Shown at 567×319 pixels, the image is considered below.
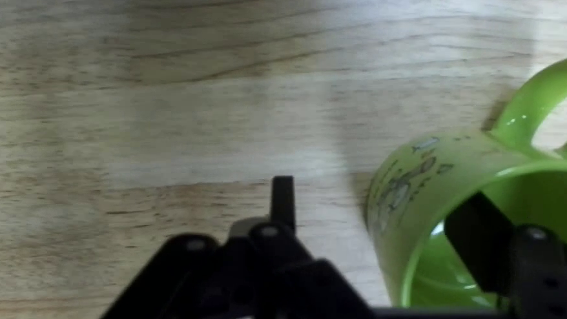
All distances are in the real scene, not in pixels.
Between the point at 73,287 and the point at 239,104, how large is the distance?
0.134m

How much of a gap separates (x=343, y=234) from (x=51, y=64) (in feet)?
0.548

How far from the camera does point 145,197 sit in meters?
0.243

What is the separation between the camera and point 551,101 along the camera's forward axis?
0.644 ft

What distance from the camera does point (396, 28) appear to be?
0.219 meters

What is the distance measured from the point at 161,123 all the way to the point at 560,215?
18.3cm

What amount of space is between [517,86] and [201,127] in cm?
15.2

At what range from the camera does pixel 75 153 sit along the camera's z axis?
240mm

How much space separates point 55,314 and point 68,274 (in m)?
0.025

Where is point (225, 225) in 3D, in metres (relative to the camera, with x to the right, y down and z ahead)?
(-0.030, 0.033, 0.243)

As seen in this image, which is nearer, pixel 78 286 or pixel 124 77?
pixel 124 77

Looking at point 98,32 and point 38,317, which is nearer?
point 98,32

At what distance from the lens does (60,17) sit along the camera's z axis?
22.7cm

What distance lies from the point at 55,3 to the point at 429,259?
0.718ft

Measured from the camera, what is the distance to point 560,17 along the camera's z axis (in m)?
0.213

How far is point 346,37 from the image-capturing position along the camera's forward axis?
221 mm

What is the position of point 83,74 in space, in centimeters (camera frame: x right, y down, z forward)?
(-9.8, -4.2, 23.2)

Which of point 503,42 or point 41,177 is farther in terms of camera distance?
point 41,177

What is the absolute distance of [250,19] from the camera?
22.2cm

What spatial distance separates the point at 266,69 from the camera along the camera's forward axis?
22.6 centimetres

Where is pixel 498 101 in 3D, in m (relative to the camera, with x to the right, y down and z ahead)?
(0.101, -0.028, 0.222)
